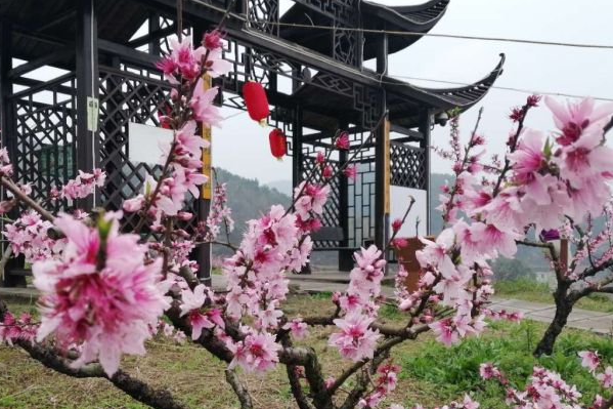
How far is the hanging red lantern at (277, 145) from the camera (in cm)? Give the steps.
Edges: (276, 127), (279, 159)
Physical size ≈ 18.9 cm
Size in the image = √((279 - 276)² + (159 - 127)²) = 32 px
Focal length ≈ 470 px
Distance from the camera = focal length · physical size / size in the image = 470 · 18.9 / 32 = 277.6 cm
